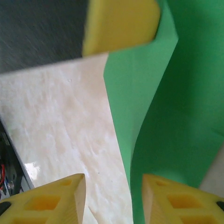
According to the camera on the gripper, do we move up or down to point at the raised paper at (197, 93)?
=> Up
